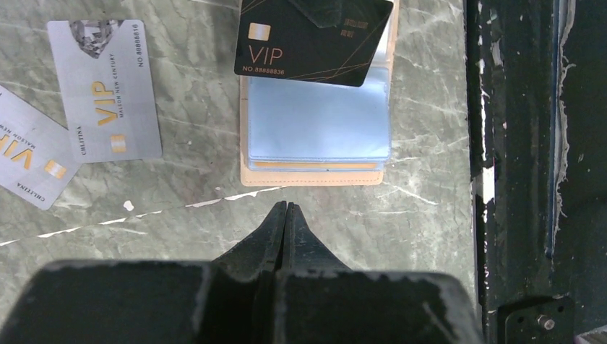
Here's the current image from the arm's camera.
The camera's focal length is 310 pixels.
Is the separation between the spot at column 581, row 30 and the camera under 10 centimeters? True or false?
False
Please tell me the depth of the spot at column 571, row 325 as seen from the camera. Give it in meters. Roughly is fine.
Looks like 0.29 meters.
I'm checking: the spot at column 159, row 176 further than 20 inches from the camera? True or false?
False
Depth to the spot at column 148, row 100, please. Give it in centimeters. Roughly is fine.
Looks like 20 centimeters.
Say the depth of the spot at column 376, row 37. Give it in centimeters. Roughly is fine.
The spot at column 376, row 37 sits about 19 centimeters away.
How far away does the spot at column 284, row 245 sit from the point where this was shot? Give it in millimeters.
It's roughly 93 millimeters from the lens.
